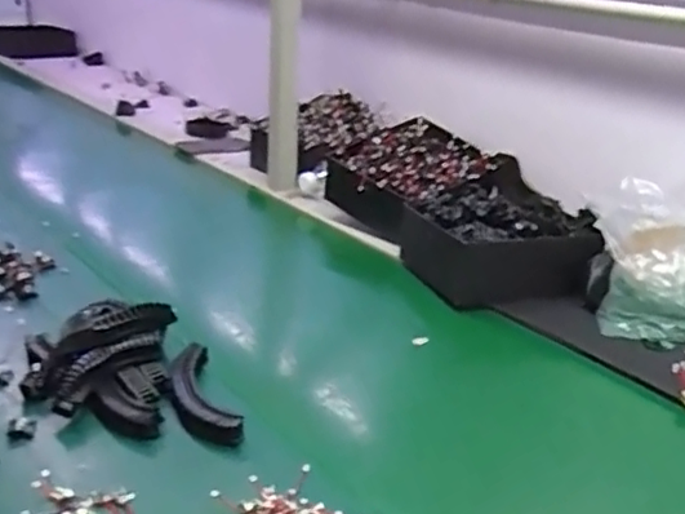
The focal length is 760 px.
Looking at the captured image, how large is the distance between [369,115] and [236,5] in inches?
36.86

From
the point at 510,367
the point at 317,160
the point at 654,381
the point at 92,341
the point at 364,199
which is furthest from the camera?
the point at 317,160

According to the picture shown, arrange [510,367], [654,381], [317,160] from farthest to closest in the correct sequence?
[317,160] → [510,367] → [654,381]

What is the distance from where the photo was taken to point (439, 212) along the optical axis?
1058 mm

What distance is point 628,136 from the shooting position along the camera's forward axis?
1488 millimetres

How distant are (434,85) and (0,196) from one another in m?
0.880

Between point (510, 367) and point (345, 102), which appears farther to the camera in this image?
point (345, 102)

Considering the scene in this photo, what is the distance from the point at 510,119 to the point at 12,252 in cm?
105.9

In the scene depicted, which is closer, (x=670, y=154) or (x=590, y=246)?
(x=590, y=246)

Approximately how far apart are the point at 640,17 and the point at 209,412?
0.895 meters

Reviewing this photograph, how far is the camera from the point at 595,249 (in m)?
1.042

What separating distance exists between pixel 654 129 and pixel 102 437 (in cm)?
115.8

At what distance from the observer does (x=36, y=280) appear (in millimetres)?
961

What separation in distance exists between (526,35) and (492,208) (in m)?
0.480

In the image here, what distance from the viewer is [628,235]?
1025mm

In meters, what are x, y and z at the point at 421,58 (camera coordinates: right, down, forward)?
(0.164, -0.412, 1.577)

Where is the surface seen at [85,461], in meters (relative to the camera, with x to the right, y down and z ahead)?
(-0.228, 0.182, 0.687)

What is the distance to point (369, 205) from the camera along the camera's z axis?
3.824 ft

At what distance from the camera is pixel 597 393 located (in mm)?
878

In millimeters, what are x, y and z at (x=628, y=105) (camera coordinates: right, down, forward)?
(541, -287, 1413)

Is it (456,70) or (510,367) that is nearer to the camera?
(510,367)

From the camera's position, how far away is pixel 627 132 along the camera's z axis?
4.866 ft

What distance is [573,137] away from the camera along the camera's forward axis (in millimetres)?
1587
